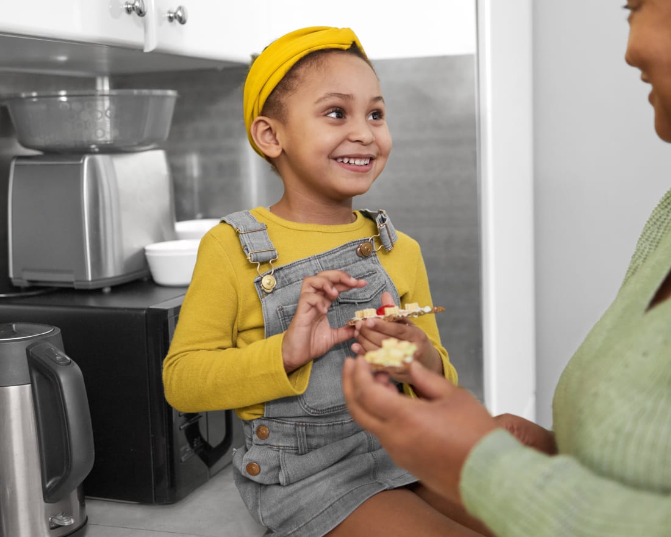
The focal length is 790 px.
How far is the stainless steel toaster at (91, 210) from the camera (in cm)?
137.2
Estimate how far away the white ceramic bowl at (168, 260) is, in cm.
138.8
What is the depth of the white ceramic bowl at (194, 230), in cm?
164.9
